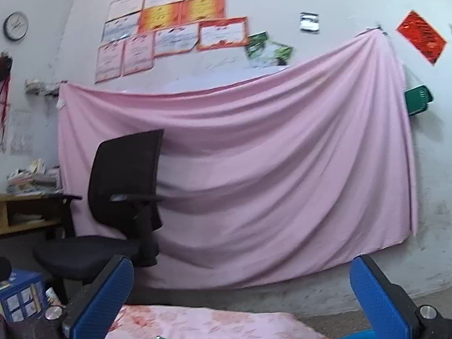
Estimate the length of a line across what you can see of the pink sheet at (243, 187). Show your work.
True size ~ 95.2 cm
Endpoints: (226, 86), (261, 284)
Apparent size = sqrt((261 - 226)**2 + (284 - 86)**2) = 201 px
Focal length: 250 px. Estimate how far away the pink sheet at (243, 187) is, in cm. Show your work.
Depth = focal length * true size / apparent size = 250 * 95.2 / 201 = 118.4 cm
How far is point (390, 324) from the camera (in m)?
0.067
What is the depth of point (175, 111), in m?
1.162
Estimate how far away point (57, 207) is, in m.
1.023
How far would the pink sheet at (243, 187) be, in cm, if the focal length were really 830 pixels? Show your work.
Depth = focal length * true size / apparent size = 830 * 95.2 / 201 = 393.1 cm
